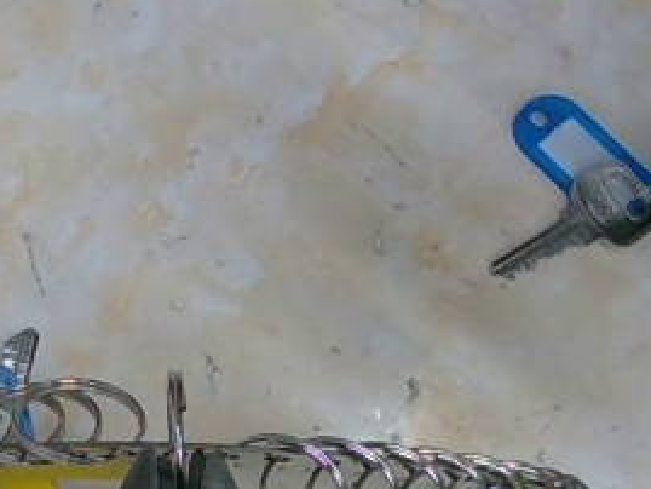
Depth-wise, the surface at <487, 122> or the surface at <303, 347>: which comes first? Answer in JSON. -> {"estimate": "surface at <303, 347>"}
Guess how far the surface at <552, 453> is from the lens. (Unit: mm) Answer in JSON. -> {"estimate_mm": 255}
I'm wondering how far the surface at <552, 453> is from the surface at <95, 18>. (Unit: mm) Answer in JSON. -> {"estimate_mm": 179}
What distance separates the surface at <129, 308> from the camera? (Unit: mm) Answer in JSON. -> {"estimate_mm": 247}
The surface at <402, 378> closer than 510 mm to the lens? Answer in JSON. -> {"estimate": true}
